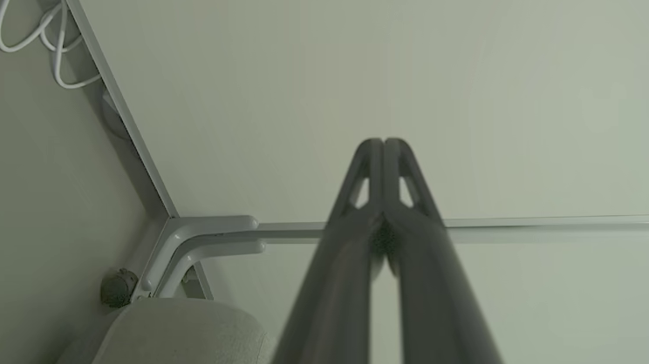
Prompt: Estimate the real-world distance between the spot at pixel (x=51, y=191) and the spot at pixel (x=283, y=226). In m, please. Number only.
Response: 0.412

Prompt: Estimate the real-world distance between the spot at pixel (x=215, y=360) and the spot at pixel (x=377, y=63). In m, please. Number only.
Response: 0.489

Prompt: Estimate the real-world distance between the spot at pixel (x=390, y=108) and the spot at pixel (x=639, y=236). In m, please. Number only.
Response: 0.607

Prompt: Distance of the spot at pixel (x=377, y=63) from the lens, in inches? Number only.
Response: 26.0

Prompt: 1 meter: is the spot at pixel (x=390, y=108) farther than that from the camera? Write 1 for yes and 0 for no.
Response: 0

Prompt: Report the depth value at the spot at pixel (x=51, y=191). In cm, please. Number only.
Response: 74.3

